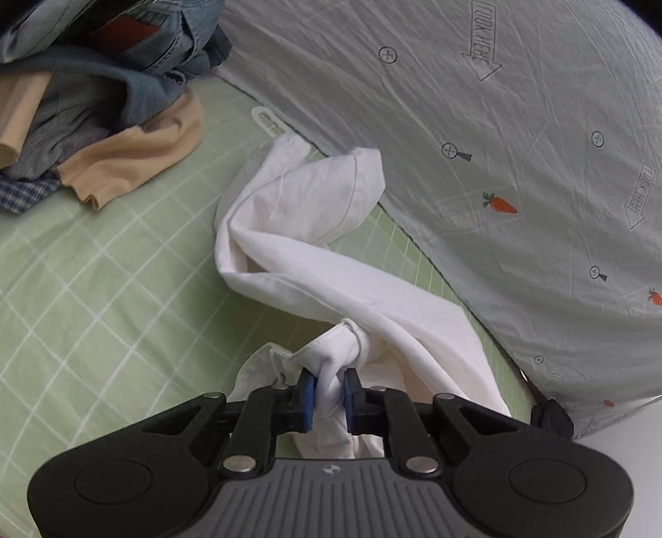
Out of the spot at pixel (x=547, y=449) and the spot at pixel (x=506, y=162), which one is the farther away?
The spot at pixel (x=506, y=162).

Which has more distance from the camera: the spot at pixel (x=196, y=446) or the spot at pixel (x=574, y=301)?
The spot at pixel (x=574, y=301).

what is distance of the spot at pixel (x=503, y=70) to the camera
Approx. 0.327 metres.

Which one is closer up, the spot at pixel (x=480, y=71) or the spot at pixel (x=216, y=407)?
The spot at pixel (x=216, y=407).

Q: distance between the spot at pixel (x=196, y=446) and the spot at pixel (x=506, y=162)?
Approx. 0.552 metres.

